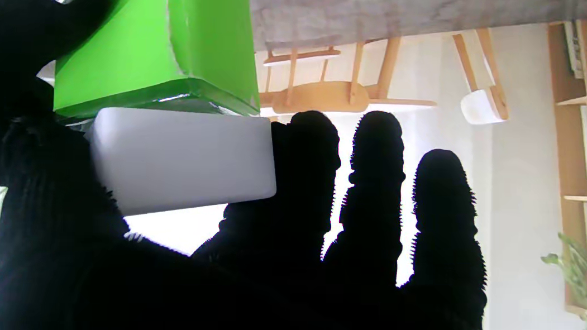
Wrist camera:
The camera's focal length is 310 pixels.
**Picture-wise, does getting the green blade to the white handle require moving it down or up?**
down

**In which direction, left or right, would the green blade need to slide to be horizontally centred in this wrist-camera image?**
right

**is the white handle too wide for a gripper opening of 4.2 centimetres?**
No.

